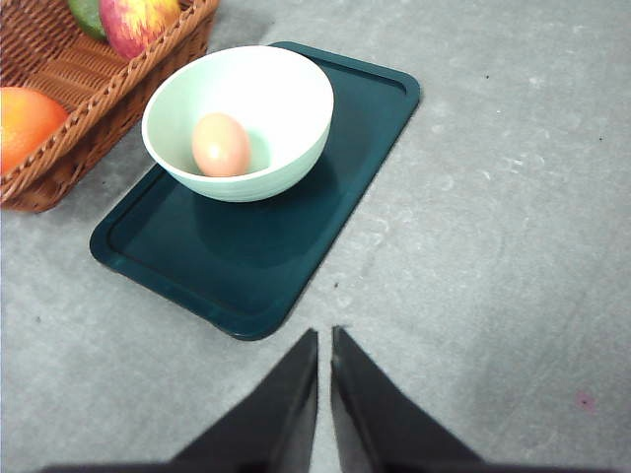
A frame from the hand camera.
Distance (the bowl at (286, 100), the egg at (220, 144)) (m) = 0.07
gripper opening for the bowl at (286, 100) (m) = 0.12
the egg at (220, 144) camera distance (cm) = 31
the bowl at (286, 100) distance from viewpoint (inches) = 13
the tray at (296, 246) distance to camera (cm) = 31
